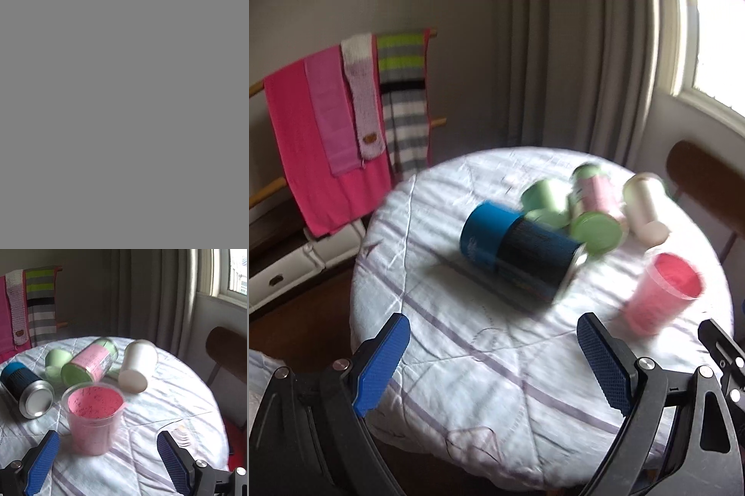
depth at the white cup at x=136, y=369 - 25.9 cm.
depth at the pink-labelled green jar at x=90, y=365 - 25.8 cm.
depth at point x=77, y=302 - 133.7 cm.
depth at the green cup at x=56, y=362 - 28.4 cm.
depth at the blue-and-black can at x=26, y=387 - 19.0 cm.
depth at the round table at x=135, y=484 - 13.9 cm.
